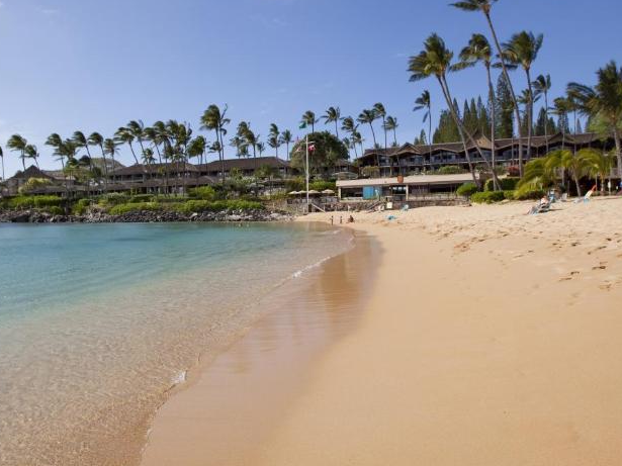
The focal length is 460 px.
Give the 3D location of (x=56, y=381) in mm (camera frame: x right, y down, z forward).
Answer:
(-3239, 1887, 5547)

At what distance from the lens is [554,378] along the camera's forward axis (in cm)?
423

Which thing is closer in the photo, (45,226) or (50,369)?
(50,369)

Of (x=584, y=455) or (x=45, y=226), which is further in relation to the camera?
(x=45, y=226)

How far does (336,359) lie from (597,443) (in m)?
2.92

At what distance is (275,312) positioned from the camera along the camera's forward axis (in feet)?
28.5

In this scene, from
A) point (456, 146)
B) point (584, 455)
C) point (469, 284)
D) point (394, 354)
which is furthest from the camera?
point (456, 146)

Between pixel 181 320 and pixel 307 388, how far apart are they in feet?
14.8

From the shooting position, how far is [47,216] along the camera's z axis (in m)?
75.0

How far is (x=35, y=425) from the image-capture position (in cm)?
437

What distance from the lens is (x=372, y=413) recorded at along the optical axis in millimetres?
3964

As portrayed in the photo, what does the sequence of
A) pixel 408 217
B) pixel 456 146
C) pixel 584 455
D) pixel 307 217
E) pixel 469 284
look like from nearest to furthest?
pixel 584 455 → pixel 469 284 → pixel 408 217 → pixel 307 217 → pixel 456 146

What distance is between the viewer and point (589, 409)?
11.8ft

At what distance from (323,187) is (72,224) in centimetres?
3890

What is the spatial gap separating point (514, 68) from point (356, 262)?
38.1 meters

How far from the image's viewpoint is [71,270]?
17109mm

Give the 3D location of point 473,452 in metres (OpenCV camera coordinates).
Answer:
(1.10, 1.50, 3.21)

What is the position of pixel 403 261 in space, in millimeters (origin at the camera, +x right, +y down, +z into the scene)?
(2748, 878, 14232)

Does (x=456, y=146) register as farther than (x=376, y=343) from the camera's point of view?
Yes

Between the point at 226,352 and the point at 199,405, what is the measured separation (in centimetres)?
185

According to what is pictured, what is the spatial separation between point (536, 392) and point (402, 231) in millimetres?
23764

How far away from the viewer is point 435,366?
493 centimetres

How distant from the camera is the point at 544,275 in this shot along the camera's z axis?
27.9 feet
